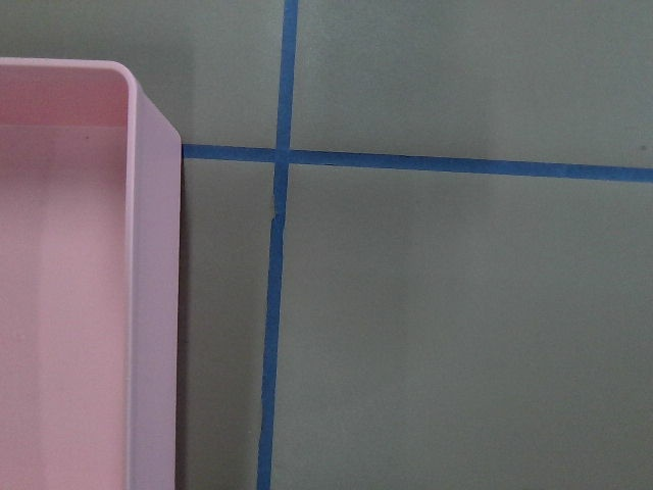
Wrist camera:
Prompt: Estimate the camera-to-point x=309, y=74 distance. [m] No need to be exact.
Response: 0.34 m.

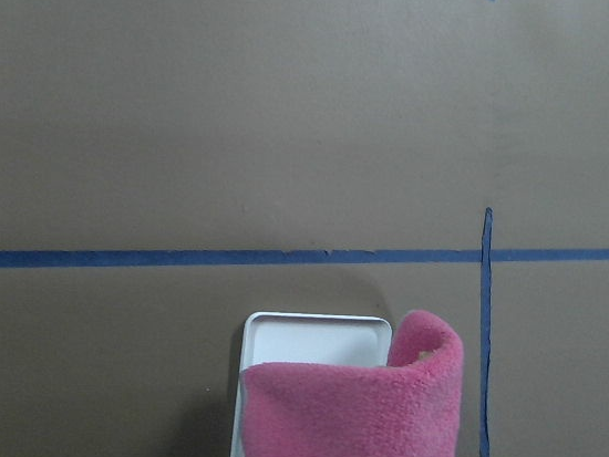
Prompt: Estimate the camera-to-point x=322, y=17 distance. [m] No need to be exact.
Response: 0.36 m.

